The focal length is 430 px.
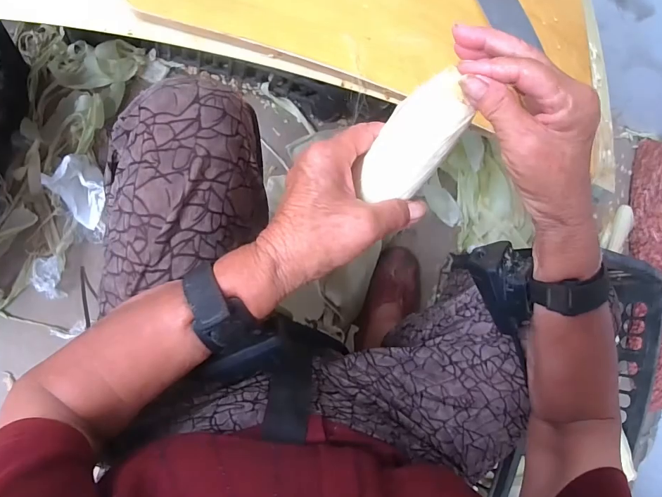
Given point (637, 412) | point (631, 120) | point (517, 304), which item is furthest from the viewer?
point (631, 120)

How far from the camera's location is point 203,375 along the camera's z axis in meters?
0.295

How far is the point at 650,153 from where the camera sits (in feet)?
2.825

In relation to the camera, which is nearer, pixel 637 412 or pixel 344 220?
pixel 344 220

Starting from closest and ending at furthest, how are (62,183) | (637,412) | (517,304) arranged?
(517,304) → (62,183) → (637,412)

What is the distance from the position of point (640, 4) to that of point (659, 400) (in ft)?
2.842

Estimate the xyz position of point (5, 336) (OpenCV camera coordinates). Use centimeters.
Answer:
(-49.5, 14.5, 51.5)

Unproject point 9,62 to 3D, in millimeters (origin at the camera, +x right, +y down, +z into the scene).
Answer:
(-465, -262, 455)

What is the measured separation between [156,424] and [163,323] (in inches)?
4.05

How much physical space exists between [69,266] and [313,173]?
48.5 centimetres

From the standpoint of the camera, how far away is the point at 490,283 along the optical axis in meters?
0.291

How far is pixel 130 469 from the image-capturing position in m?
0.212

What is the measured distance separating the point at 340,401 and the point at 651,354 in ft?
2.003

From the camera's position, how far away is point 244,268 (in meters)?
0.251

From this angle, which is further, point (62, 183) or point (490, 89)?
point (62, 183)

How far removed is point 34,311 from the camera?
1.753 ft

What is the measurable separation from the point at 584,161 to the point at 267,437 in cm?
27.2

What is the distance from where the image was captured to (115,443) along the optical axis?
0.263m

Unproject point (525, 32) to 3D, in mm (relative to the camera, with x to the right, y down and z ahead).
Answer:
(256, -274, 470)

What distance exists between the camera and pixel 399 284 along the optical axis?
66.4 centimetres

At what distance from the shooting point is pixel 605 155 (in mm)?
516

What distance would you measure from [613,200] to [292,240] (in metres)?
0.994
